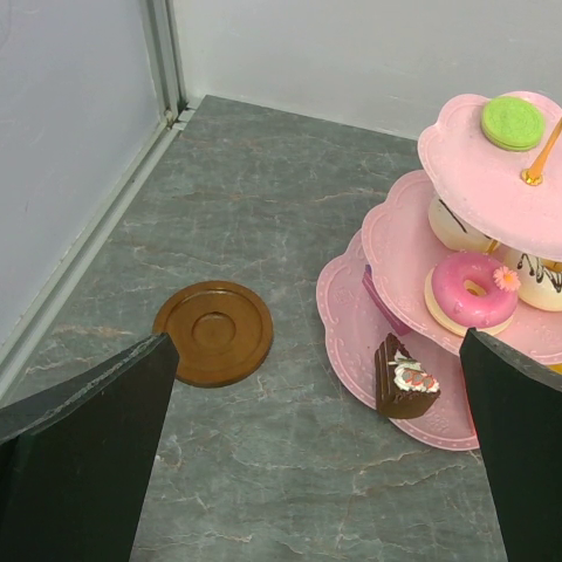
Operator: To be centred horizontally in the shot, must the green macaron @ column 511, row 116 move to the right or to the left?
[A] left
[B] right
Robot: A
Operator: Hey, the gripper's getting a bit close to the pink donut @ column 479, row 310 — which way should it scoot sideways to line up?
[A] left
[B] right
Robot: B
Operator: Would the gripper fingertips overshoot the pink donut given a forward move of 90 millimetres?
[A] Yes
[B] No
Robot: B
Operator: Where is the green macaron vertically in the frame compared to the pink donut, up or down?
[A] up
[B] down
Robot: A
